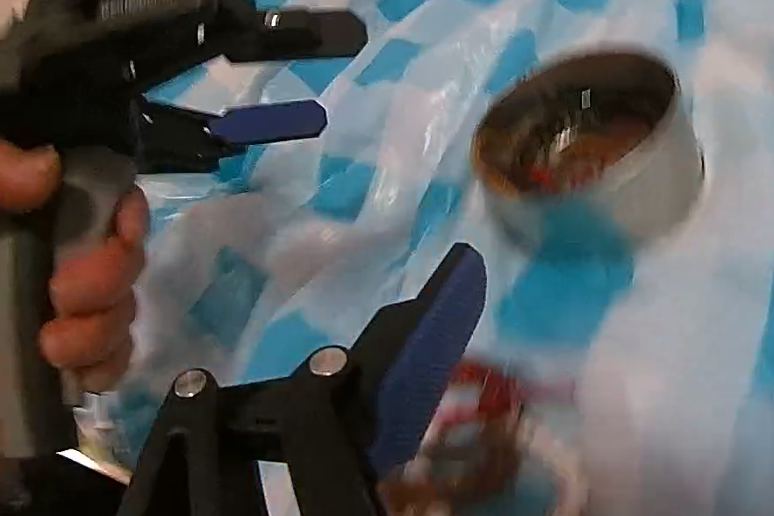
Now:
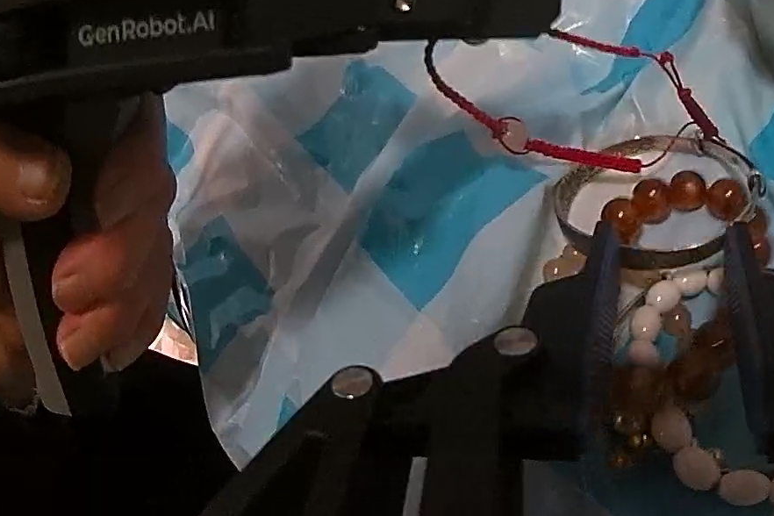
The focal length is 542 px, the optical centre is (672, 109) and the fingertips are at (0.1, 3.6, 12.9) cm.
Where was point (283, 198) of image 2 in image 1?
[186, 359]
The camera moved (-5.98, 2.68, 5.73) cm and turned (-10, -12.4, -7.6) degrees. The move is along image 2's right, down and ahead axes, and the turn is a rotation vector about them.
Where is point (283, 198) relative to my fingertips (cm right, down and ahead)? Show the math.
In image 1: (186, 359)
Lens distortion: too large to triangulate
Depth by eye ≈ 18.8 cm
Right of the camera ≈ -16.9 cm
Down from the camera ≈ 3.9 cm
From the fingertips = (right, down, depth) - fingertips = (-16.9, 3.9, 18.8) - (0.1, 3.6, 12.9) = (-17.0, 0.3, 5.9) cm
If I closed now, would that point be between the fingertips? no
